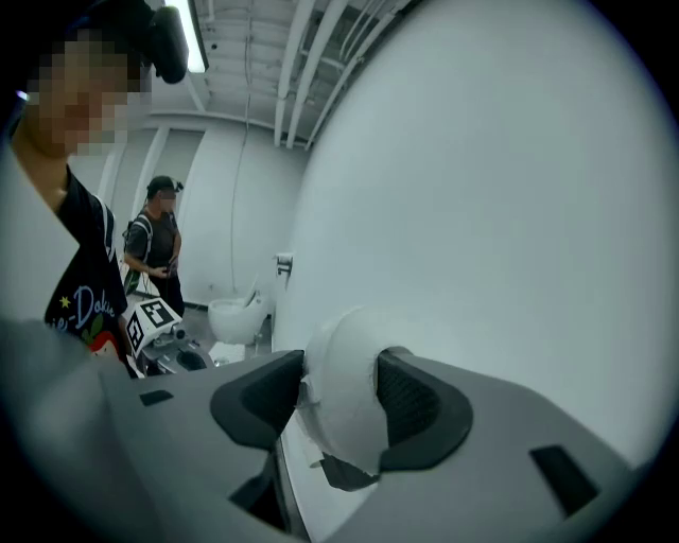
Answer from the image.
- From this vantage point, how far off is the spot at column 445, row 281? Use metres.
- 0.143 metres
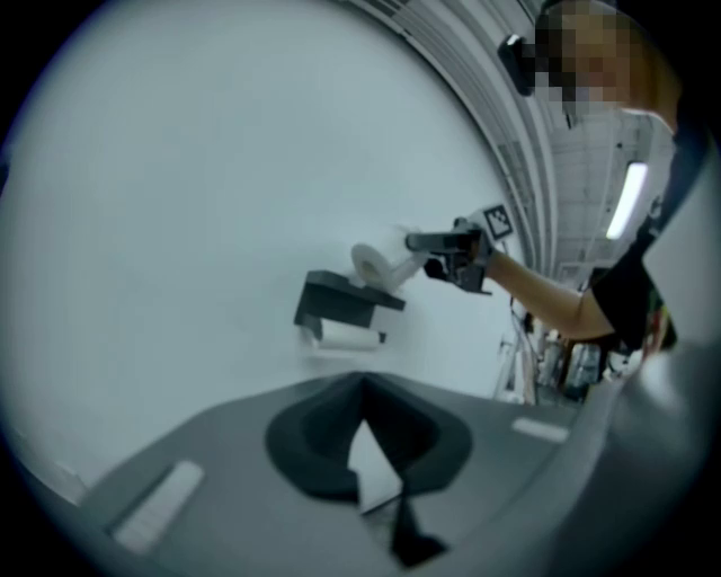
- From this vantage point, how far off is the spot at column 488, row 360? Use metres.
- 1.050 metres
